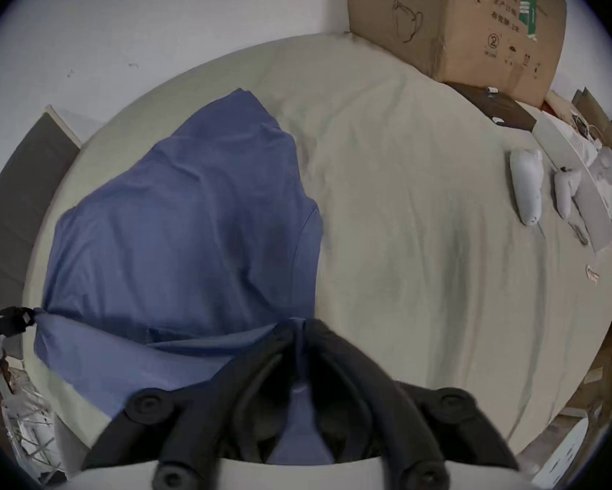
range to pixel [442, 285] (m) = 0.142
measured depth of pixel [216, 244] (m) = 0.191
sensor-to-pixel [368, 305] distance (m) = 0.144
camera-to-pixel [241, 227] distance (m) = 0.195
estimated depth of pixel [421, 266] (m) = 0.150
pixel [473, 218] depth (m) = 0.161
